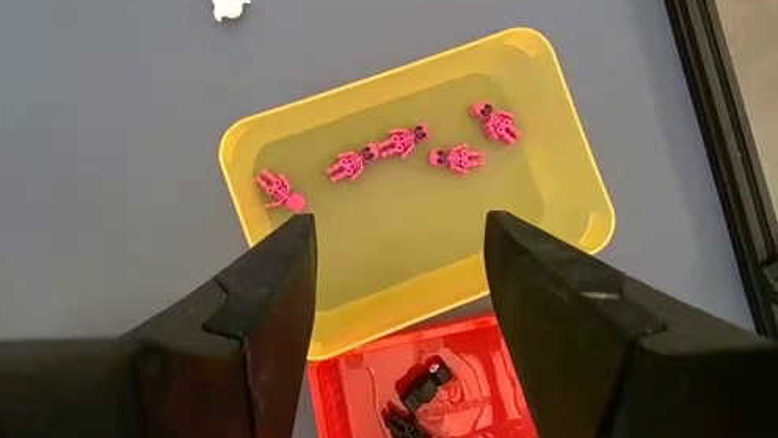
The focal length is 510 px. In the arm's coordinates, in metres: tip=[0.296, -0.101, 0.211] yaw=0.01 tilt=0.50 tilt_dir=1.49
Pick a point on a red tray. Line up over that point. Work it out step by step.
Red tray: pixel (480, 365)
Where the gripper would land: (350, 235)
Gap right in the picture: about 0.082 m
Gap up in the picture: about -0.081 m
Picture right, in the arm's axes = (cos(yaw), sin(yaw)) = (cos(0.01), sin(0.01)) = (1.000, 0.010)
Picture up, in the arm's axes = (-sin(yaw), cos(yaw)) = (-0.010, 1.000)
Move = gap right * picture right + gap up * picture up = 0.082 * (1.000, 0.010) + (-0.081) * (-0.010, 1.000) = (0.083, -0.080) m
Goal = tip + move = (0.296, -0.101) + (0.083, -0.080) = (0.379, -0.181) m
Distance to move = sqrt(0.083^2 + (-0.080)^2) = 0.115 m
Lined up before the move (within 0.02 m)? 0.115 >= 0.02, so no
